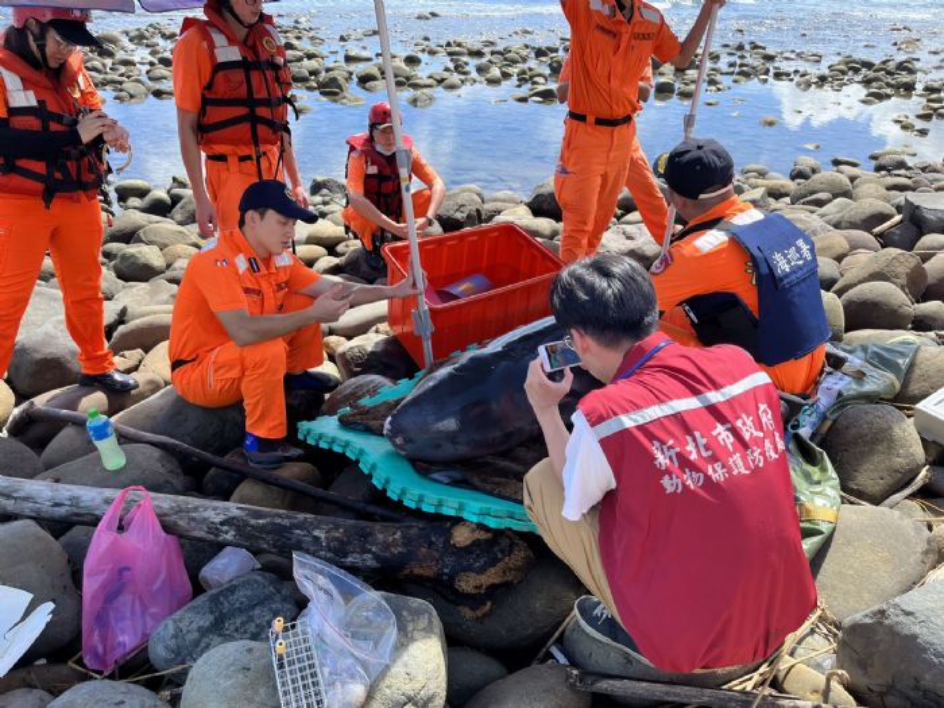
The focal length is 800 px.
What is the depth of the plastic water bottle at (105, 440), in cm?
373.0
